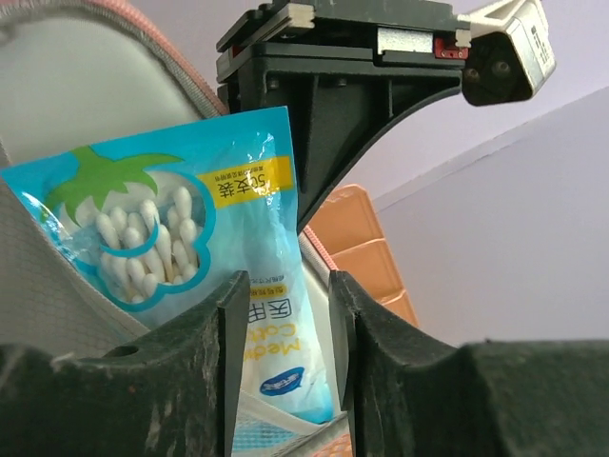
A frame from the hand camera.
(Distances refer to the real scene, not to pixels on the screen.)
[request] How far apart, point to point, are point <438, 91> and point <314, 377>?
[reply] 15.2 centimetres
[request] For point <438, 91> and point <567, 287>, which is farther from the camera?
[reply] Point <567, 287>
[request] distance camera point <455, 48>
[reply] 15.8 centimetres
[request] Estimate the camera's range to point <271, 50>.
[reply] 12.9 centimetres
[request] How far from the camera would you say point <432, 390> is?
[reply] 4.4 centimetres
